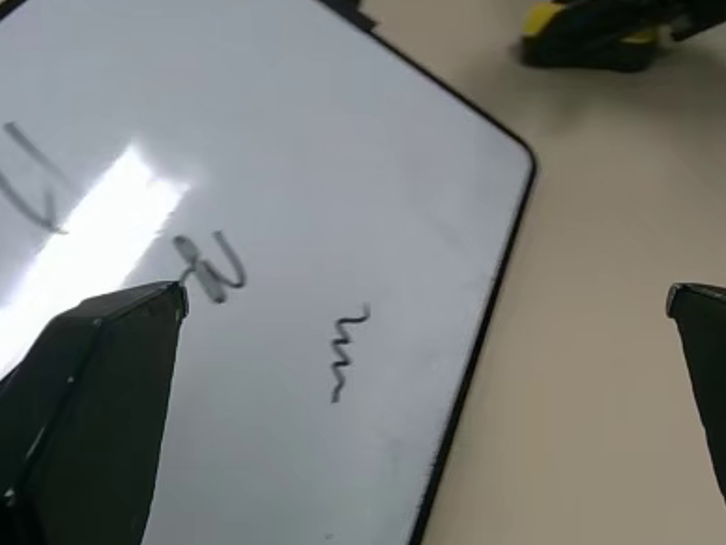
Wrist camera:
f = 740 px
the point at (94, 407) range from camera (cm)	7.2
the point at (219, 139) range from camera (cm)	25.6
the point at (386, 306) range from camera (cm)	26.2
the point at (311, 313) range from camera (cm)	24.7
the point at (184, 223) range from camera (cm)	23.7
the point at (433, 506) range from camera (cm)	24.4
